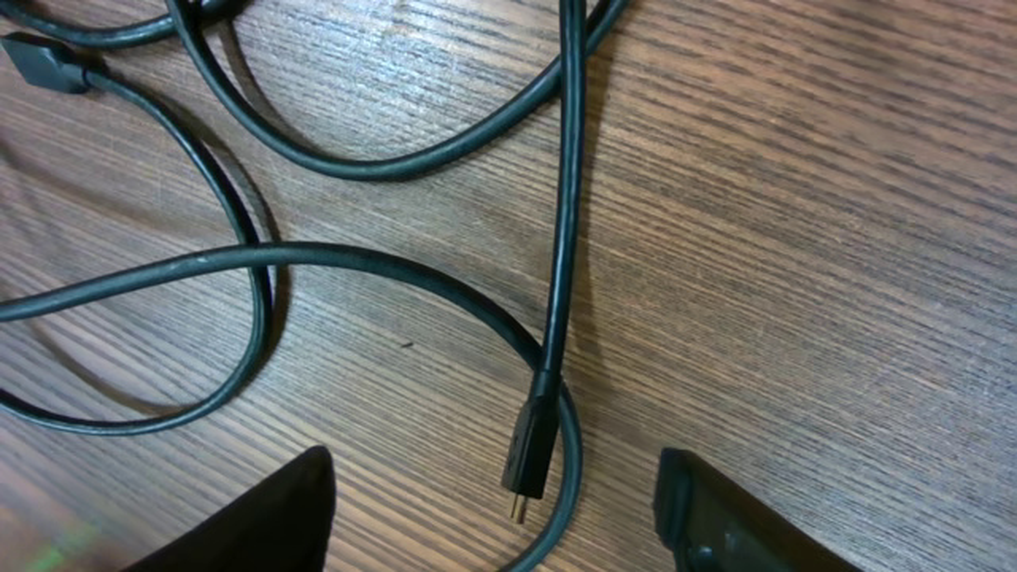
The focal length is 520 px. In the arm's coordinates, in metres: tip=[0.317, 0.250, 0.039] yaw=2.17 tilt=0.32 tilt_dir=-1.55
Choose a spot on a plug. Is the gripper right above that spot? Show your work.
Plug: at (51, 65)
Where the gripper would land: (544, 385)
Gap right in the picture ≈ -0.155 m
Gap up in the picture ≈ 0.083 m
Picture right, in the arm's axes = (cos(yaw), sin(yaw)) = (cos(2.17), sin(2.17)) = (-0.564, 0.826)
Picture up, in the arm's axes = (-sin(yaw), cos(yaw)) = (-0.826, -0.564)
Move = gap right × picture right + gap up × picture up = -0.155 × (-0.564, 0.826) + 0.083 × (-0.826, -0.564) = (0.019, -0.175) m
Goal = tip + move = (0.317, 0.250) + (0.019, -0.175) = (0.336, 0.075) m
Length of the move = √(0.019² + (-0.175)²) = 0.176 m
Lined up (within 0.02 m)? 0.176 ≥ 0.02, so no
